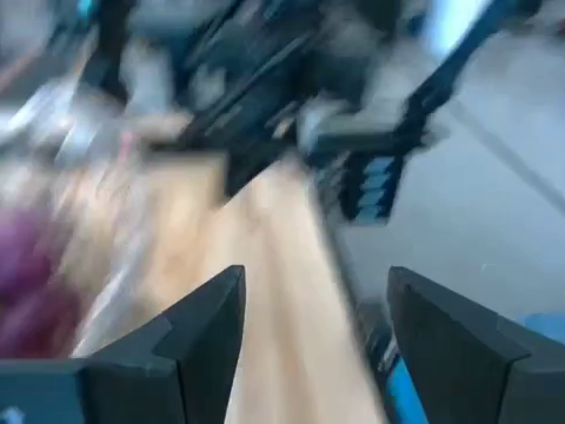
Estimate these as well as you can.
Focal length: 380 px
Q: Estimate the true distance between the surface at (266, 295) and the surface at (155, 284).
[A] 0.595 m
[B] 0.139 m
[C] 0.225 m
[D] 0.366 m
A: [B]
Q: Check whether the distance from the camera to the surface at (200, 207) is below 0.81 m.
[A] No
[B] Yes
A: [B]
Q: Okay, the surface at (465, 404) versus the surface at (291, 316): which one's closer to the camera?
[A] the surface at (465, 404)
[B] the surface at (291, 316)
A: [A]
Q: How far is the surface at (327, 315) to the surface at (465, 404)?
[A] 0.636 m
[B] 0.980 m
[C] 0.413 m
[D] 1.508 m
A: [C]
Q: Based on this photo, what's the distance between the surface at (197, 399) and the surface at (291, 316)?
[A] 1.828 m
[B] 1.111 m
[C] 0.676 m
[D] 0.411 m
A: [D]
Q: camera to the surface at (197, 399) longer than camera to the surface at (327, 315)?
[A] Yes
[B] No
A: [B]
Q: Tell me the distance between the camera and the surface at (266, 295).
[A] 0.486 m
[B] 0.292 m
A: [A]
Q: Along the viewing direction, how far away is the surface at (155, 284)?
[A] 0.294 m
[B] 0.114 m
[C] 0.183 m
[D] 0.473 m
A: [D]
